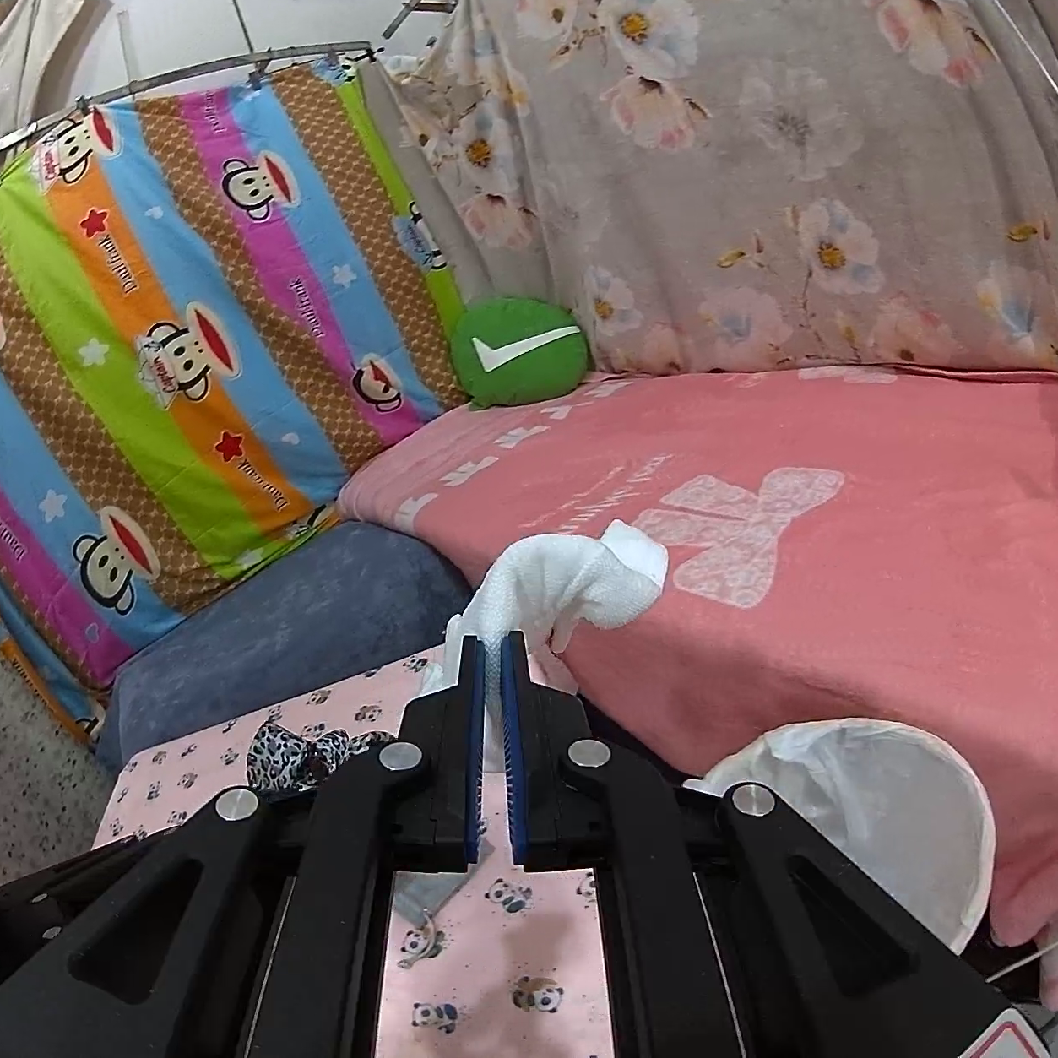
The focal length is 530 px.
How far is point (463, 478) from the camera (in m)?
0.97
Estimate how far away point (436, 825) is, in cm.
7.0
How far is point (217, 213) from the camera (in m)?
0.85
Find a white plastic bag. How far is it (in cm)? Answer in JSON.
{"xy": [830, 770], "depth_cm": 32.5}
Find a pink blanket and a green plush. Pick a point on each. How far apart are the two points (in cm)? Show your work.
Pink blanket: at (929, 552), depth ~ 37.5 cm
Green plush: at (516, 350), depth ~ 125.5 cm
Offset in the image plane ~ 59.1 cm
Depth offset = 125.5 - 37.5 = 88.0 cm
Total distance = sqrt(offset in the image plane**2 + depth offset**2) = sqrt(59.1**2 + 88.0**2) = 106.0 cm
